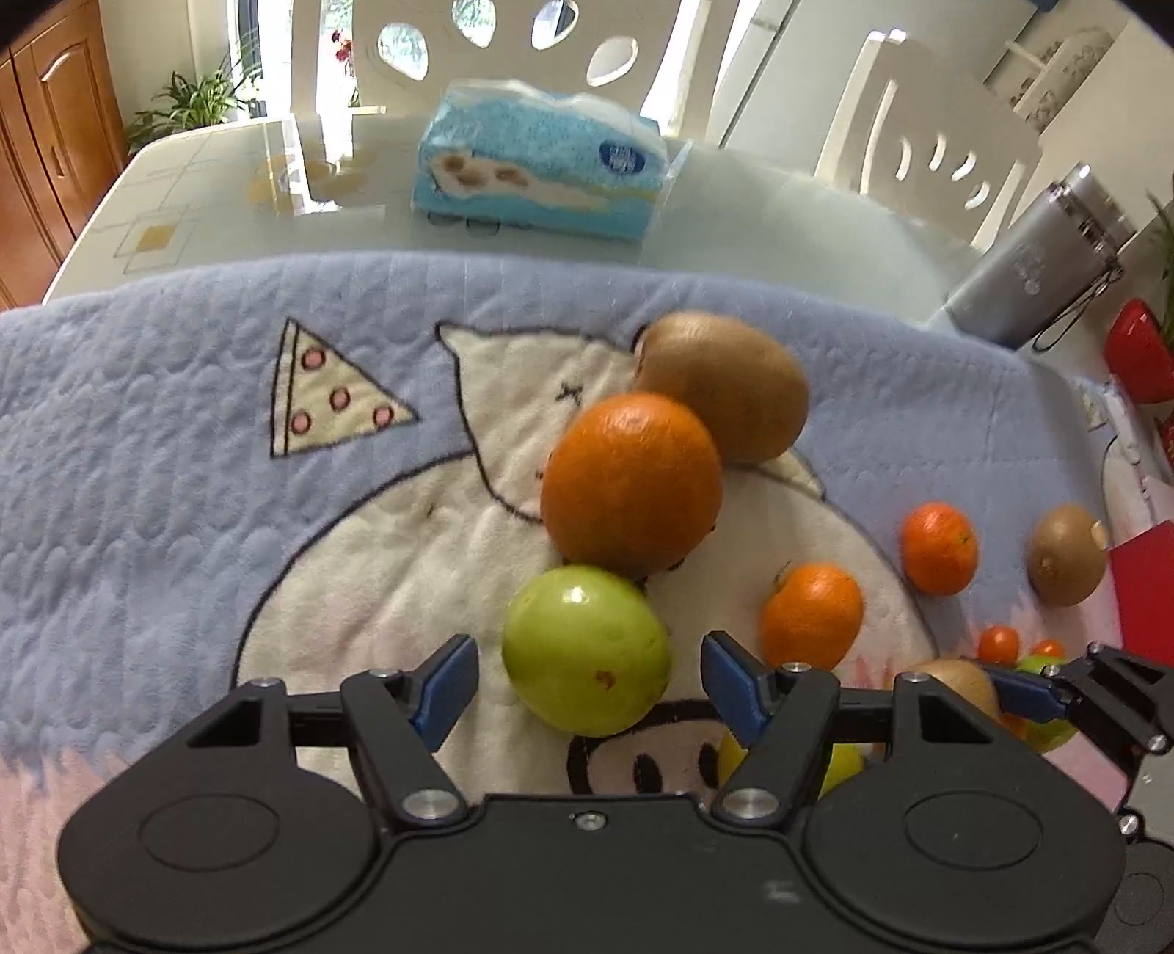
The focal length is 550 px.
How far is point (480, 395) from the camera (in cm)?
19.1
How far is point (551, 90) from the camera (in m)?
0.36
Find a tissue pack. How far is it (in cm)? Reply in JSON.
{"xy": [543, 175], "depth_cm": 24.0}
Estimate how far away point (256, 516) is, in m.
0.16
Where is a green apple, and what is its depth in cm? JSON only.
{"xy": [587, 649], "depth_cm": 13.1}
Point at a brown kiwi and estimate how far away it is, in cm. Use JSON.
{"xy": [723, 386], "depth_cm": 17.7}
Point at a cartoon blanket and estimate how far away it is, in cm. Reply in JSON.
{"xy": [161, 456], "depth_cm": 15.1}
